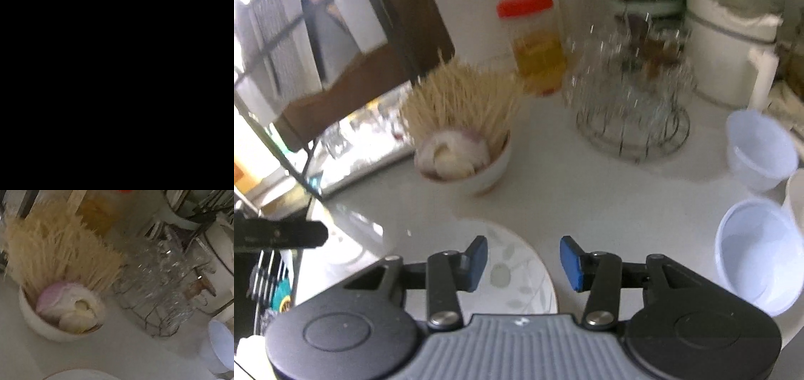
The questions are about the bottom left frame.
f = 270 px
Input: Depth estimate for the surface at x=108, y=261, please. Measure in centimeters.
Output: I'd say 37.3 cm.
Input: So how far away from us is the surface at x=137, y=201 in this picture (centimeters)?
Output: I'd estimate 58.2 cm.
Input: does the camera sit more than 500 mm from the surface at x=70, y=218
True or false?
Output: false
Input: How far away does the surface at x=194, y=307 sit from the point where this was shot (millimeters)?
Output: I'd say 460 mm.
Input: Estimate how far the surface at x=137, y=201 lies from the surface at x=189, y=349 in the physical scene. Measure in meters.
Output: Straight line: 0.329 m.
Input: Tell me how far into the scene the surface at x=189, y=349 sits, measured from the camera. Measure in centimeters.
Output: 53.2 cm.
